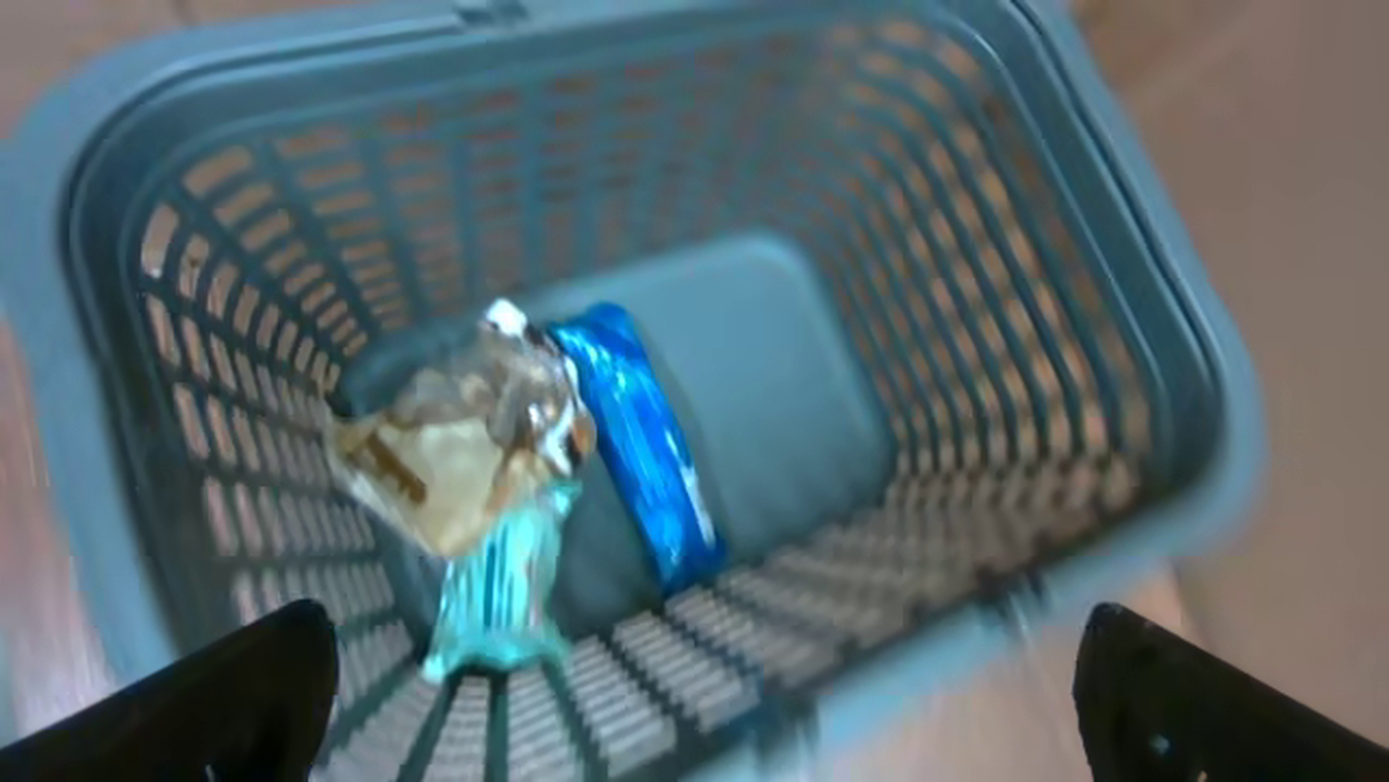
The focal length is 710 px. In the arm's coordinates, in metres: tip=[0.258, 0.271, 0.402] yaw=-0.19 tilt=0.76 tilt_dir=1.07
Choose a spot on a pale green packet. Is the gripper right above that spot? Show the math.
Pale green packet: pixel (493, 628)
Where the gripper would land: (527, 592)
Offset right in the picture ≈ -0.017 m
Offset up in the picture ≈ -0.021 m
Picture right, in the arm's axes = (cos(yaw), sin(yaw)) = (cos(-0.19), sin(-0.19)) = (0.982, -0.189)
Picture up, in the arm's axes = (-sin(yaw), cos(yaw)) = (0.189, 0.982)
Move = offset right × picture right + offset up × picture up = -0.017 × (0.982, -0.189) + (-0.021) × (0.189, 0.982) = (-0.021, -0.017) m
New position = tip + move = (0.258, 0.271) + (-0.021, -0.017) = (0.237, 0.254) m
Distance to move = √((-0.021)² + (-0.017)²) = 0.027 m
Lined up (within 0.02 m)? 0.027 ≥ 0.02, so no
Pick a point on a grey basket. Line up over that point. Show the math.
Grey basket: pixel (840, 181)
Where the gripper would land: (527, 592)
Offset right in the picture ≈ 0.183 m
Offset up in the picture ≈ 0.271 m
Picture right, in the arm's axes = (cos(yaw), sin(yaw)) = (cos(-0.19), sin(-0.19)) = (0.982, -0.189)
Picture up, in the arm's axes = (-sin(yaw), cos(yaw)) = (0.189, 0.982)
Move = offset right × picture right + offset up × picture up = 0.183 × (0.982, -0.189) + 0.271 × (0.189, 0.982) = (0.231, 0.232) m
New position = tip + move = (0.258, 0.271) + (0.231, 0.232) = (0.489, 0.503) m
Distance to move = √(0.231² + 0.232²) = 0.327 m
Lined up before the move (within 0.02 m)? 0.327 ≥ 0.02, so no
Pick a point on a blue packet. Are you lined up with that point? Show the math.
Blue packet: pixel (643, 448)
Where the gripper would land: (527, 592)
Offset right in the picture ≈ 0.068 m
Offset up in the picture ≈ 0.092 m
Picture right, in the arm's axes = (cos(yaw), sin(yaw)) = (cos(-0.19), sin(-0.19)) = (0.982, -0.189)
Picture up, in the arm's axes = (-sin(yaw), cos(yaw)) = (0.189, 0.982)
Move = offset right × picture right + offset up × picture up = 0.068 × (0.982, -0.189) + 0.092 × (0.189, 0.982) = (0.084, 0.077) m
New position = tip + move = (0.258, 0.271) + (0.084, 0.077) = (0.342, 0.348) m
Distance to move = √(0.084² + 0.077²) = 0.114 m
Lined up (within 0.02 m)? 0.114 ≥ 0.02, so no
